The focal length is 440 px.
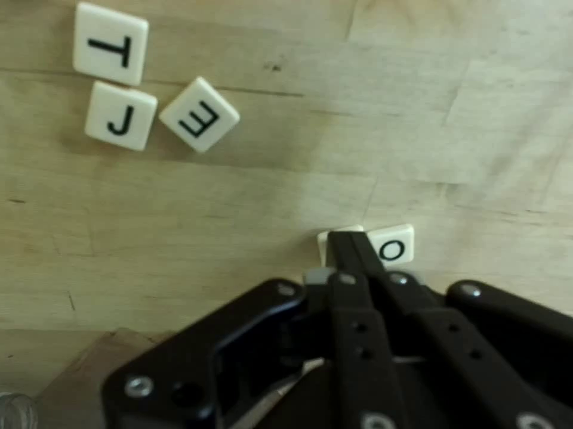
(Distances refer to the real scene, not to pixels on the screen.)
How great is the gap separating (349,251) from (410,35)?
2.77 inches

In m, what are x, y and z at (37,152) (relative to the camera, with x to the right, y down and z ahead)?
(-0.082, -0.021, 0.141)

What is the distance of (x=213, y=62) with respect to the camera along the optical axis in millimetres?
131

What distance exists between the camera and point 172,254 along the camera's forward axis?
6.89 inches

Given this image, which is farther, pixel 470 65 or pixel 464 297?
pixel 470 65

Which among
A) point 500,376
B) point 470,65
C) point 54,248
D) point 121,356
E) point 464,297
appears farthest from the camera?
point 121,356

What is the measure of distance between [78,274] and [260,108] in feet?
0.34

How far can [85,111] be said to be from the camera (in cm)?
13.5

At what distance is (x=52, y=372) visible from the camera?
0.21 metres

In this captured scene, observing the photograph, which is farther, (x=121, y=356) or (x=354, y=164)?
(x=121, y=356)

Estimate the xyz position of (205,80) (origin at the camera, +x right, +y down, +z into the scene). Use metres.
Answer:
(-0.025, -0.041, 0.134)

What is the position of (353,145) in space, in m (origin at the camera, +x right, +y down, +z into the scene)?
(0.023, -0.024, 0.155)

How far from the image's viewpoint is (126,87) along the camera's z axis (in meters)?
0.13

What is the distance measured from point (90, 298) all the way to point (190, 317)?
1.74 inches

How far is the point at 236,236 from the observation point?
0.17 m

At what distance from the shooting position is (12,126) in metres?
0.14

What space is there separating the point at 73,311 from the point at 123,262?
0.128 ft

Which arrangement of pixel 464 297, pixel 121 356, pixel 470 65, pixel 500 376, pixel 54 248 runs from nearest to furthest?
pixel 500 376 → pixel 464 297 → pixel 470 65 → pixel 54 248 → pixel 121 356

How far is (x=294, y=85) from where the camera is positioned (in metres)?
0.14

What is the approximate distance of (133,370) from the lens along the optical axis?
88 mm

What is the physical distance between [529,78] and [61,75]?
14.8 centimetres

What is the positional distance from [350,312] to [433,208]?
0.09m
